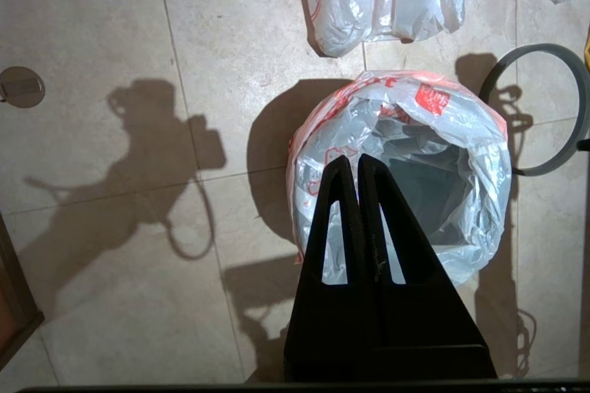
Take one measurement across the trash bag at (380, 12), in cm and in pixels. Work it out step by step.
Real size ≈ 23.1 cm
Edges: (308, 12), (463, 12)
Apparent size = 463 − 308 = 155 px
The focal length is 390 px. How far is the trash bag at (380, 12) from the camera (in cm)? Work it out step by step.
Distance from the camera = focal length × real size / apparent size = 390 × 23.1 / 155 = 58.1 cm
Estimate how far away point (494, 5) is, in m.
0.68
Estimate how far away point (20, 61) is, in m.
0.58
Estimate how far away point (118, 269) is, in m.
0.67
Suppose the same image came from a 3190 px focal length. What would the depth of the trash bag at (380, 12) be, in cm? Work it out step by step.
Distance from the camera = focal length × real size / apparent size = 3190 × 23.1 / 155 = 475.4 cm
